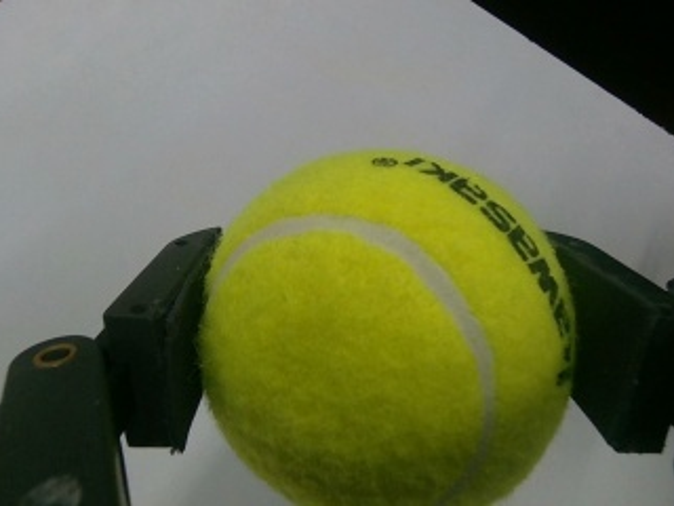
Input: Of the surface at (512, 123) and the surface at (123, 184), which lies nearer to the camera?
Output: the surface at (123, 184)
Input: How far is the surface at (213, 41) from me, looking through this camera in m?
Output: 0.267m
Input: Looking at this photo, would you say the surface at (72, 306) is nearer to the camera than the surface at (49, 123)? Answer yes or no.
Output: yes
Input: The surface at (20, 247) is how far from the camera in m?
Output: 0.194m
Input: Distance of the surface at (78, 24) relative to the surface at (512, 123) in m?
Output: 0.269m
Input: How far away from the viewer does the surface at (78, 24) sit in m?
Output: 0.247m
Input: Estimate, in the real 3D scene, the distance from the surface at (72, 306) to the surface at (213, 41). Give it in m.
Output: 0.171m
